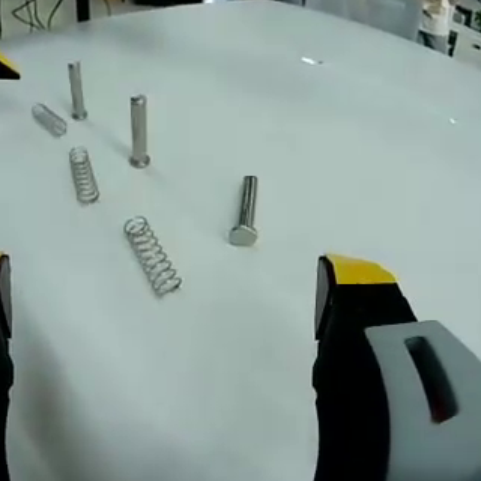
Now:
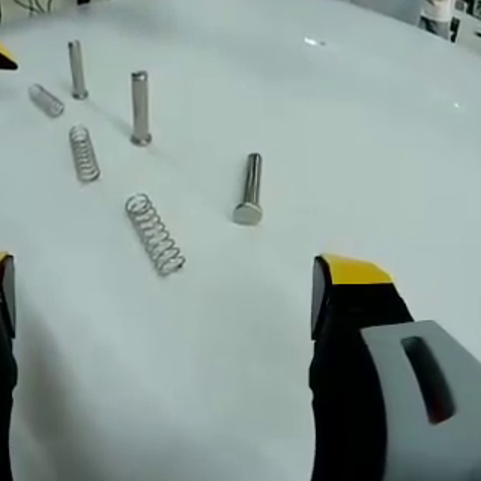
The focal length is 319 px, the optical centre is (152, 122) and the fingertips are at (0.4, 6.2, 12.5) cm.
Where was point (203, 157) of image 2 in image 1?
[200, 178]
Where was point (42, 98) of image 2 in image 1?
[45, 117]
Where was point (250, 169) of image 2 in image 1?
[246, 190]
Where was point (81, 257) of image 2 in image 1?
[80, 276]
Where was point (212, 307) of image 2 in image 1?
[208, 326]
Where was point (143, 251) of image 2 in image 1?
[141, 272]
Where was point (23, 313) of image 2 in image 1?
[21, 321]
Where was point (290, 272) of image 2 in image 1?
[287, 289]
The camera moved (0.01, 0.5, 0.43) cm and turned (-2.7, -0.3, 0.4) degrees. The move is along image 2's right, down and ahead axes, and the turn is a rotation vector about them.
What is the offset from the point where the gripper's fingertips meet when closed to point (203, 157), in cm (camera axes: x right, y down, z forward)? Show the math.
In image 1: (200, 178)
Lens distortion: small
With the camera's turn undone = (200, 178) rotated by (2.7, 0.3, -0.4) degrees = (202, 162)
Shift in y = 162 − 157 = 5 px, too small to triangulate
Estimated depth ≈ 23.8 cm
Right of the camera = (x − centre x) × depth / focal length = (203 − 152) × 23.8 / 319 = 3.8 cm
Down from the camera = (y − centre y) × depth / focal length = (157 − 122) × 23.8 / 319 = 2.6 cm
From the fingertips = (right, down, depth) − fingertips = (3.8, 2.6, 23.8) − (0.4, 6.2, 12.5) = (3.4, -3.6, 11.3) cm
Would the fingertips close on that exact spot? no
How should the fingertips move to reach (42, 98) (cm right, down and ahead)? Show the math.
In image 1: (45, 117)
Lens distortion: small
With the camera's turn undone = (45, 117) rotated by (2.7, 0.3, -0.4) degrees = (47, 103)
Shift in x = 47 − 42 = 5 px, too small to triangulate
Estimated depth ≈ 30.3 cm
Right of the camera ≈ -10.8 cm
Down from the camera ≈ -2.4 cm
From the fingertips = (right, down, depth) − fingertips = (-10.8, -2.4, 30.3) − (0.4, 6.2, 12.5) = (-11.2, -8.6, 17.8) cm
Would the fingertips close on that exact spot? no
